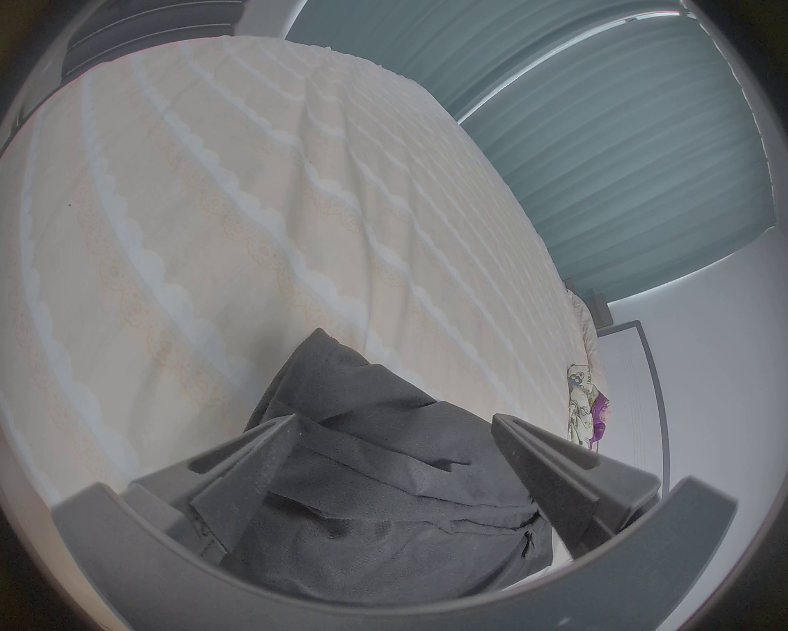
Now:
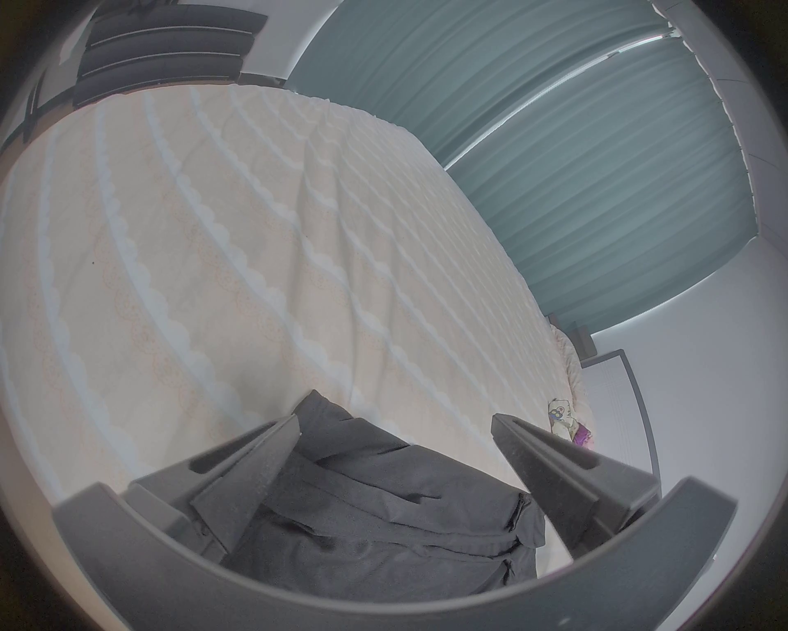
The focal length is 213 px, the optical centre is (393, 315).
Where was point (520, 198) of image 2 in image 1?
[538, 155]
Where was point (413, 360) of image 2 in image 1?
[437, 303]
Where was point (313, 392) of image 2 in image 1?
[318, 331]
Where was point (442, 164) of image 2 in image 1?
[455, 117]
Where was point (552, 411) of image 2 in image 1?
[571, 376]
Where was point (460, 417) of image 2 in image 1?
[488, 372]
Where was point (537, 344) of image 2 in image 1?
[556, 306]
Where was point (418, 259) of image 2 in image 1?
[436, 199]
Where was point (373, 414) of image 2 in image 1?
[393, 362]
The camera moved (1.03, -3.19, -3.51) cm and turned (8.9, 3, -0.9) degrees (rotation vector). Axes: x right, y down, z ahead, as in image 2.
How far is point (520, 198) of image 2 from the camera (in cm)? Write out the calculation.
In image 1: (538, 155)
Lens distortion: too large to triangulate
Estimated depth ~ 116.4 cm
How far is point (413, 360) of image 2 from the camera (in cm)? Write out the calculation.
In image 1: (437, 303)
Lens distortion: small
With the camera's turn undone = (437, 303) rotated by (-8.9, -3, 0.9) degrees = (426, 337)
Shift in y = 337 - 360 = -23 px
Pixels from centre = 337 - 315 = 22 px
Depth = (focal length * move down - pixels from centre * move ahead) / shift = (213 * (-3.19) - 22 * (-3.51)) / (-23) = (-679.47 - (-77.22)) / (-23) = -602.25 / (-23) = 26.2 cm
